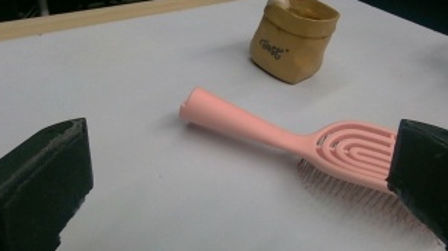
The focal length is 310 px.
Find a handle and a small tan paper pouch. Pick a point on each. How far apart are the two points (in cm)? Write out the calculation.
Handle: pixel (207, 111), depth ≈ 24.7 cm
Small tan paper pouch: pixel (292, 34), depth ≈ 31.6 cm
Gap in the image plane ≈ 11.6 cm
Depth gap = 31.6 − 24.7 = 6.9 cm
Total distance = √(gap in the image plane² + depth gap²) = √(11.6² + 6.9²) = 13.5 cm
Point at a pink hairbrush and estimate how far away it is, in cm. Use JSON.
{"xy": [346, 149], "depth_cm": 23.7}
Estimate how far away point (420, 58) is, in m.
0.464
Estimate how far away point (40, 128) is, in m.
0.245
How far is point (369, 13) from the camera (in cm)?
60.0
